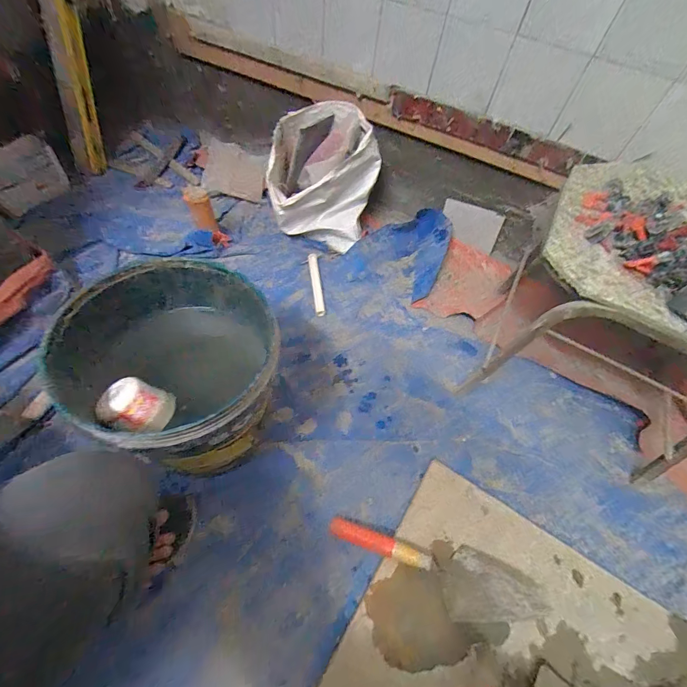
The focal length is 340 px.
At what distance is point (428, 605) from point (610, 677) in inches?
11.66

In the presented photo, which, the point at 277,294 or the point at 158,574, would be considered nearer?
the point at 158,574

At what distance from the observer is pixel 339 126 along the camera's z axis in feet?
2.940

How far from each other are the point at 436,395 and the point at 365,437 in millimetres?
200

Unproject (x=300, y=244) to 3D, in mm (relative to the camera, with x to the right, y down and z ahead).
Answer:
(-130, -296, 1034)

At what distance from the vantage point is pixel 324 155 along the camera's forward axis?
0.916 meters

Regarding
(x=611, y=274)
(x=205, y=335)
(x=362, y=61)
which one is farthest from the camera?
(x=362, y=61)

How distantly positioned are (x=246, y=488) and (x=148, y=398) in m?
0.276

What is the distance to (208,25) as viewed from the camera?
859mm

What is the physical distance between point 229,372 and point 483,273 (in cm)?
75.4

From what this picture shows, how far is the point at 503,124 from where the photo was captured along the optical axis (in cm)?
77.7

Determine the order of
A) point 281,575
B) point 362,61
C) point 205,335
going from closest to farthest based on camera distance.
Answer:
1. point 281,575
2. point 205,335
3. point 362,61

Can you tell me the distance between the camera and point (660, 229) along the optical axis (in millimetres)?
543

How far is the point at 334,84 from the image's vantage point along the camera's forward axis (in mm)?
881

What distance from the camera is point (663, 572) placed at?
25.93 inches

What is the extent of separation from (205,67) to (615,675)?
1587 millimetres

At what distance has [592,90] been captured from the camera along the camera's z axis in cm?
67.0

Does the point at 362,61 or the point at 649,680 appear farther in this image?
the point at 362,61

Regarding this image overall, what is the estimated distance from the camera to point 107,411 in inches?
19.57

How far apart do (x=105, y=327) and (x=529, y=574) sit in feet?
3.003

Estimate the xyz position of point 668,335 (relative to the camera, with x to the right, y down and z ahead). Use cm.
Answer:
(44.6, -1.1, 47.3)

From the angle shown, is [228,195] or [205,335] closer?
[205,335]

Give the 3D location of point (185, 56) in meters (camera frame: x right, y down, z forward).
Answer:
(-0.438, -0.794, 0.953)
